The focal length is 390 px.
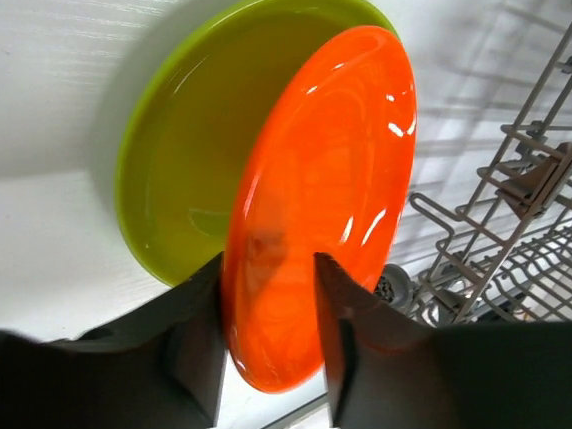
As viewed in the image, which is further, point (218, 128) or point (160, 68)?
point (218, 128)

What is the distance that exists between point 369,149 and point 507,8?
134 millimetres

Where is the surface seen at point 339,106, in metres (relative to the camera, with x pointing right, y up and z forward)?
(0.021, 0.043, 0.155)

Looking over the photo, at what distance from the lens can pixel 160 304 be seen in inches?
3.69

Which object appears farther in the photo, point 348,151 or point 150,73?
point 348,151

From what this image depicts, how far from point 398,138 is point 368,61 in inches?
2.07

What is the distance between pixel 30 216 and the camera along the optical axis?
145mm

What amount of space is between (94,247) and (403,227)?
0.763ft

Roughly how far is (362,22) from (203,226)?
0.11m

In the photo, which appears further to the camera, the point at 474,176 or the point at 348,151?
the point at 474,176

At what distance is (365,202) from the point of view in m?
0.20

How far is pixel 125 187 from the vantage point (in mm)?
148

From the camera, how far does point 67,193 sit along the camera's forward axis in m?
0.15

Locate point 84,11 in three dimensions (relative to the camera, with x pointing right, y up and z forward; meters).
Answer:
(-0.061, 0.061, 0.118)

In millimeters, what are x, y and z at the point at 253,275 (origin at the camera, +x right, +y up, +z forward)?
(-12, -22, 141)

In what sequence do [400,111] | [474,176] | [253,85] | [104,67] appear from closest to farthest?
1. [104,67]
2. [253,85]
3. [400,111]
4. [474,176]

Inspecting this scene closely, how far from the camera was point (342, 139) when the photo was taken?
167 millimetres

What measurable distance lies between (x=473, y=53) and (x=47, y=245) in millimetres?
248

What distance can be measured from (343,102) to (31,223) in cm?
12.8

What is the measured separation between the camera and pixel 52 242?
15.6 cm

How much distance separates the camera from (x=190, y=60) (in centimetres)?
13.4

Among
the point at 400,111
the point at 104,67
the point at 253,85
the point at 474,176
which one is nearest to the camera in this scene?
the point at 104,67

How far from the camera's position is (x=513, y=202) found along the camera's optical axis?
228 millimetres
